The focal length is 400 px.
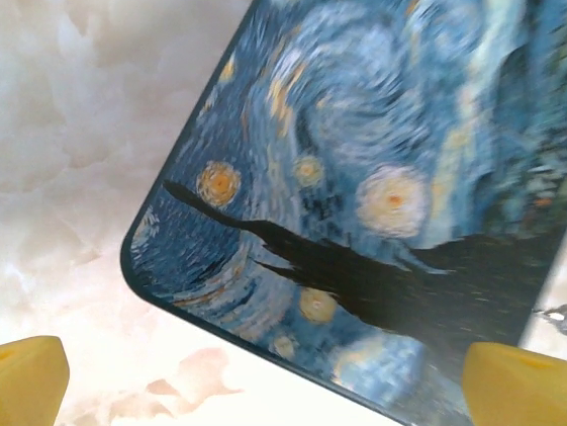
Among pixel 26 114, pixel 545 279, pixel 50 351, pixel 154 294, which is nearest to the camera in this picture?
pixel 50 351

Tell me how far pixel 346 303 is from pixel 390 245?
23 mm

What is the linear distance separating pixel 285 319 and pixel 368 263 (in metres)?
0.031

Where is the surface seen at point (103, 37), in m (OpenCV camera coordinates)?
(-0.087, -0.085, 0.187)

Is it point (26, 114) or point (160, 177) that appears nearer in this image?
point (160, 177)

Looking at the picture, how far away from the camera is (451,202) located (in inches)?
5.12

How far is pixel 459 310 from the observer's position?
5.08 inches

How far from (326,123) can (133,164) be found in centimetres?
10.6

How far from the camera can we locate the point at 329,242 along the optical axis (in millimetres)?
123

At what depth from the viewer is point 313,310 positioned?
12.2 centimetres

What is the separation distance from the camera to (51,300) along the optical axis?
17.8cm

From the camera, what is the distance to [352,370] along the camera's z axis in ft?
0.402

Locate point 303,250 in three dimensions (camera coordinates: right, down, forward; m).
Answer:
(0.006, 0.011, 0.122)

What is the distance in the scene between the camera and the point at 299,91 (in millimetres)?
123

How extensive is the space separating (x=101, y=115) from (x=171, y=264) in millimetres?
108

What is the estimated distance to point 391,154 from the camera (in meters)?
0.127

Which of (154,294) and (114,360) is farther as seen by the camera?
(114,360)

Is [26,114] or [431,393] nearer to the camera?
[431,393]

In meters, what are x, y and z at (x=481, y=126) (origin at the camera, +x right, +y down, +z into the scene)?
(0.065, -0.028, 0.133)

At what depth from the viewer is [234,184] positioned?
0.390 feet

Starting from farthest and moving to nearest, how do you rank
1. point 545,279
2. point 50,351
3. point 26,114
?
point 26,114
point 545,279
point 50,351

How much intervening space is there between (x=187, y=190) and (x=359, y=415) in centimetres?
15.1

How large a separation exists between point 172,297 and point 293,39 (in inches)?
3.41
